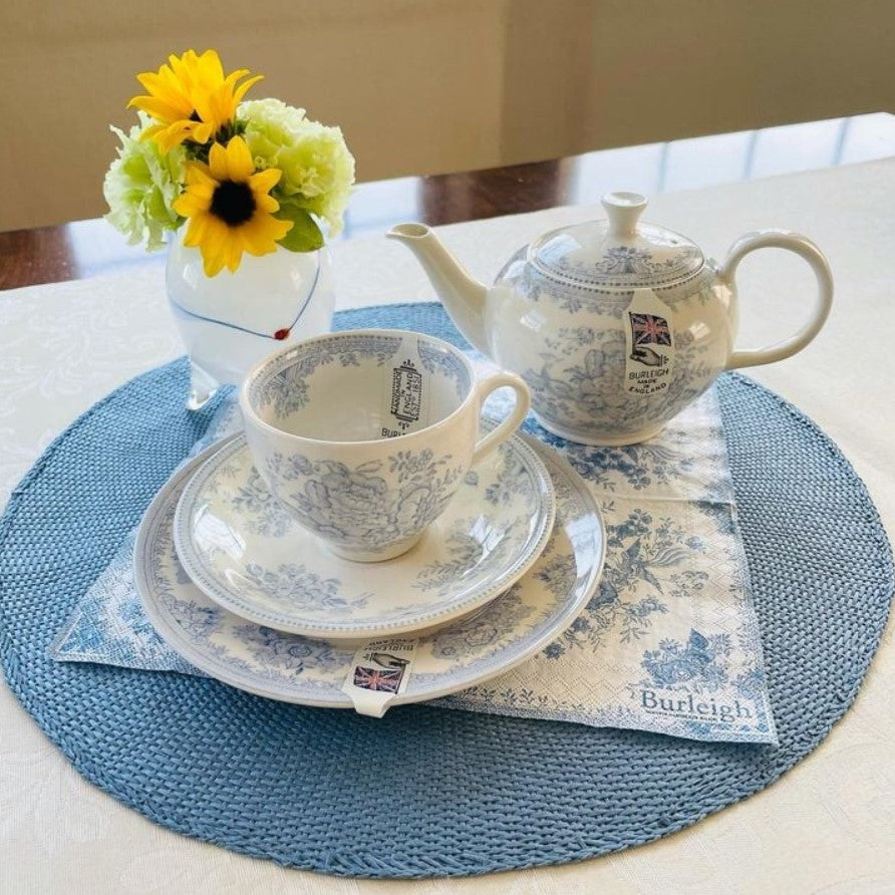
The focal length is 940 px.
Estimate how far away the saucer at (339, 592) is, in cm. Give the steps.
Opposite edges: (173, 525), (555, 525)
Actual size ≈ 22.1 cm
Size in pixels = 555 - 173 = 382 px
Distance from the camera = focal length · actual size / size in pixels = 940 · 22.1 / 382 = 54.4 cm
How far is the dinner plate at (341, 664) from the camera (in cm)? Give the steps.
Opposite edges: (132, 570), (602, 570)
Actual size ≈ 24.2 cm
Size in pixels = 602 - 132 = 470 px
Distance from the camera = focal length · actual size / size in pixels = 940 · 24.2 / 470 = 48.4 cm
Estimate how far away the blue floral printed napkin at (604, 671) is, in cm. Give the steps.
Opposite edges: (54, 658), (742, 535)
Actual size ≈ 38.3 cm
Size in pixels = √((742 - 54)² + (658 - 535)²) = 699 px
Distance from the camera = focal length · actual size / size in pixels = 940 · 38.3 / 699 = 51.5 cm
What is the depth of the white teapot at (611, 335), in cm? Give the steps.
Opposite edges: (465, 338), (834, 284)
Actual size ≈ 25.6 cm
Size in pixels = √((834 - 465)² + (338 - 284)²) = 373 px
Distance from the camera = focal length · actual size / size in pixels = 940 · 25.6 / 373 = 64.5 cm
